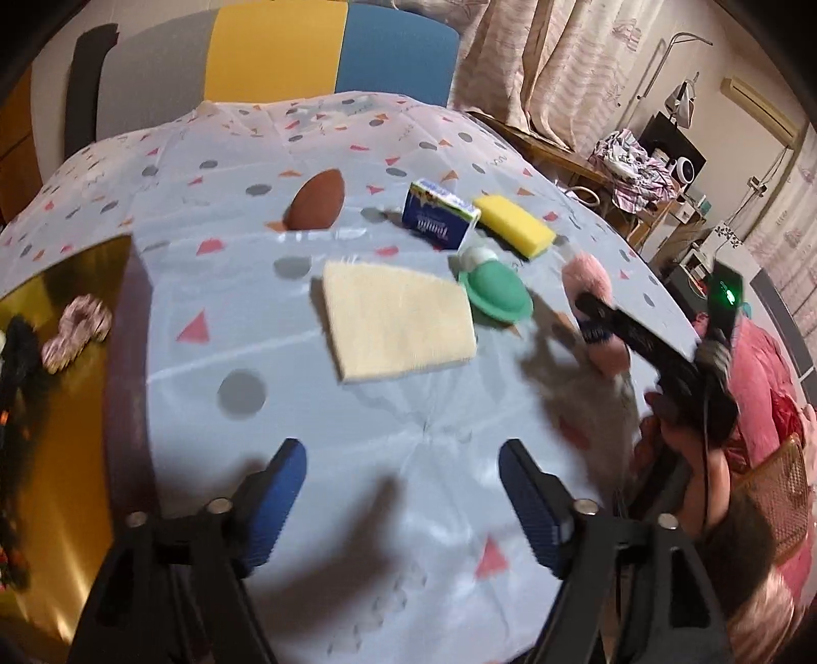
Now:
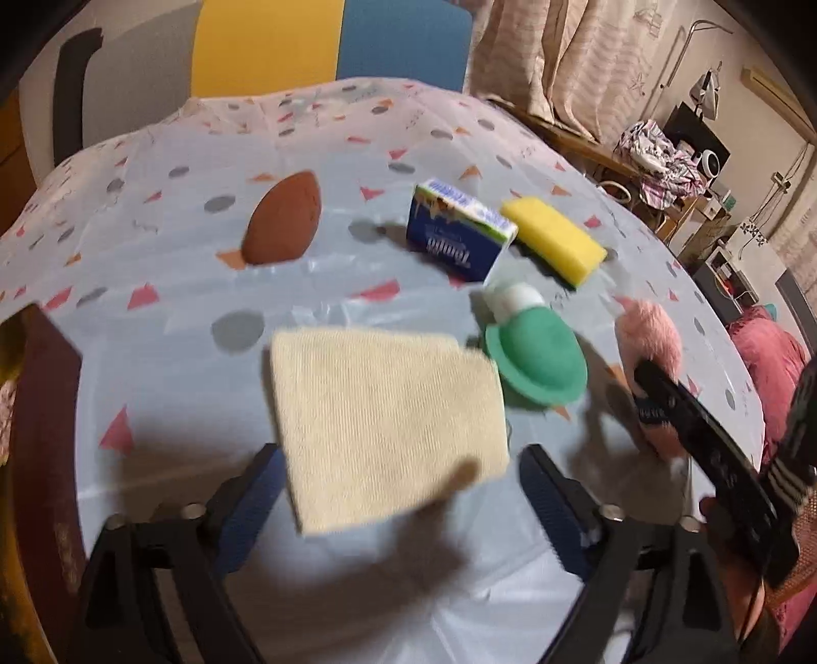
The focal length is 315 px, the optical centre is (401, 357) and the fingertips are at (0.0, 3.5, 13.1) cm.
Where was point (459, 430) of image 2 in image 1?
[443, 324]
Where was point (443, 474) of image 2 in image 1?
[435, 348]
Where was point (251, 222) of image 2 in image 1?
[293, 202]
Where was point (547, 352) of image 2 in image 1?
[501, 287]
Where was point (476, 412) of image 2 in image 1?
[453, 315]
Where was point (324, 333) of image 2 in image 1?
[357, 264]
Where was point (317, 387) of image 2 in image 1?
[354, 293]
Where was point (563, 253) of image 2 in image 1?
[518, 233]
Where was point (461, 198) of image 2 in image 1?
[442, 192]
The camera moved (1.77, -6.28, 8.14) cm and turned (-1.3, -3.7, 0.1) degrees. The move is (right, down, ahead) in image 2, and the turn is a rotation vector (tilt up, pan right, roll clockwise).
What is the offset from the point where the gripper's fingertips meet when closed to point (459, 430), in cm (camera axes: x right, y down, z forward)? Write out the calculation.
Same point in image 1: (443, 324)
Lens distortion: small
Corrected for the turn = (443, 324) rotated by (1.3, 3.7, -0.1) degrees = (464, 316)
Parallax in y = 316 - 430 = -114 px
Pixels from centre = 316 - 357 = -41 px
Depth = (focal length * move down - pixels from centre * move ahead) / parallax = (315 * (-6.28) - (-41) * 8.14) / (-114) = (-1978.2 - (-333.74)) / (-114) = -1644.46 / (-114) = 14.4 cm
Right of the camera = (x - centre x) * depth / focal length = (459 - 401) * 14.4 / 315 = 2.7 cm
Down from the camera = (y - centre y) * depth / focal length = (430 - 357) * 14.4 / 315 = 3.3 cm
From the fingertips = (right, down, depth) - fingertips = (2.7, 3.3, 14.4) - (0.0, 3.5, 13.1) = (2.7, -0.2, 1.3) cm
Between the fingers? maybe
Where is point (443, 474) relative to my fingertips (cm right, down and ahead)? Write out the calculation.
Same point in image 1: (435, 348)
Lens distortion: small
Corrected for the turn = (435, 348) rotated by (1.3, 3.7, -0.1) degrees = (456, 341)
Parallax in y = 341 - 474 = -133 px
Pixels from centre = 341 - 357 = -16 px
Depth = (focal length * move down - pixels from centre * move ahead) / parallax = (315 * (-6.28) - (-16) * 8.14) / (-133) = (-1978.2 - (-130.24)) / (-133) = -1847.96 / (-133) = 13.9 cm
Right of the camera ≈ 2.0 cm
Down from the camera ≈ 5.5 cm
From the fingertips = (right, down, depth) - fingertips = (2.0, 5.5, 13.9) - (0.0, 3.5, 13.1) = (2.0, 2.0, 0.8) cm
Between the fingers? no
